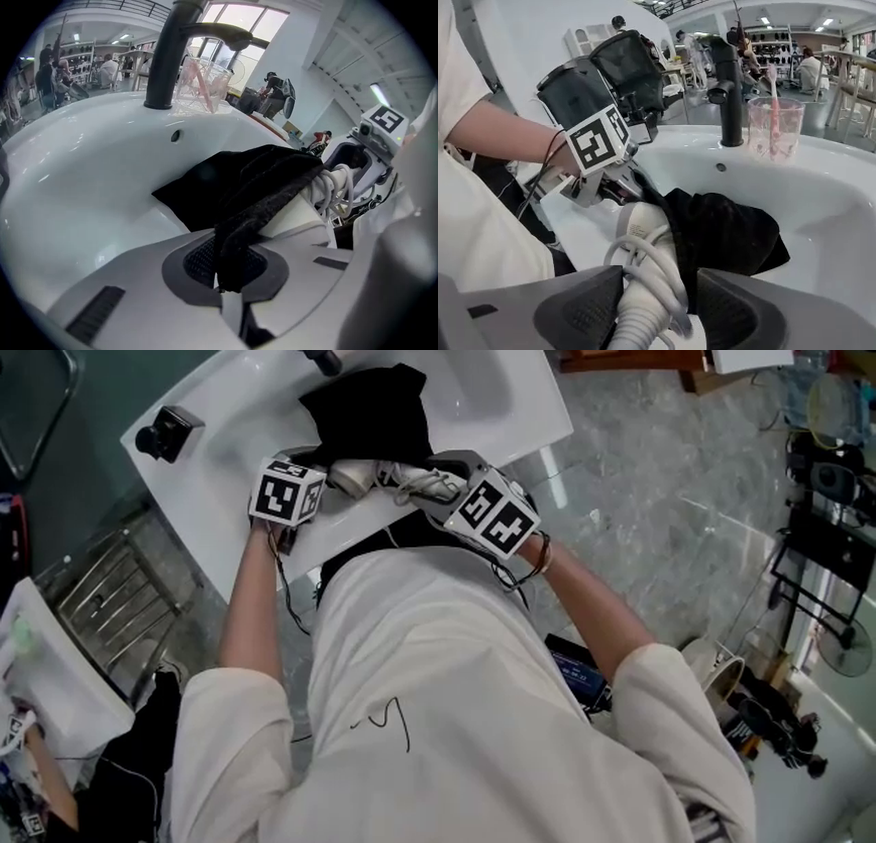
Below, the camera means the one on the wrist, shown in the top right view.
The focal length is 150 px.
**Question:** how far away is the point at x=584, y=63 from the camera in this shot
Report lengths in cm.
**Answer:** 111.1 centimetres

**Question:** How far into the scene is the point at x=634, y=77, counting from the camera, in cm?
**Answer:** 108.8 centimetres

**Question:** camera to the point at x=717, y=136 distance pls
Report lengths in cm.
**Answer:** 33.3 centimetres

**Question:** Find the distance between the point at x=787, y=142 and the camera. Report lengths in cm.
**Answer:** 19.0 centimetres

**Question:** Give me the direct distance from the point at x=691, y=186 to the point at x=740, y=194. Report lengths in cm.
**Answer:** 11.7 centimetres

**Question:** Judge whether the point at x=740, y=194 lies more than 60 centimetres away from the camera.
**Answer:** No

